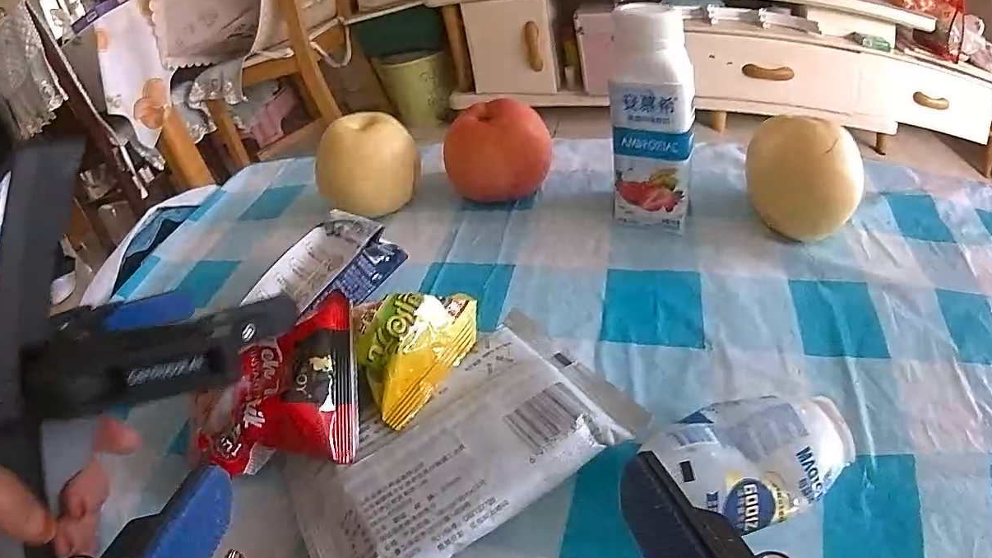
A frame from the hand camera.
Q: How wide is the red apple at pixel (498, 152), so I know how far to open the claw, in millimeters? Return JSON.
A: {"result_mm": 76}
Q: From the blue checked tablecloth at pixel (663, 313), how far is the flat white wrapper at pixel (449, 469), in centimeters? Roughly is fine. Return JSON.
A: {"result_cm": 14}
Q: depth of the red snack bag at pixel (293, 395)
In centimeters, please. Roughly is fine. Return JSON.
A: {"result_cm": 21}
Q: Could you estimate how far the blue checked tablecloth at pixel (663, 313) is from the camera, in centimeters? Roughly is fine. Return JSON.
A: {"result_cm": 24}
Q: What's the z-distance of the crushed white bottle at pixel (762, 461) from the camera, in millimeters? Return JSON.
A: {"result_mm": 149}
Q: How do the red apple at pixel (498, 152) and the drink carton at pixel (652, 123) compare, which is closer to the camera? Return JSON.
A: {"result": "drink carton"}
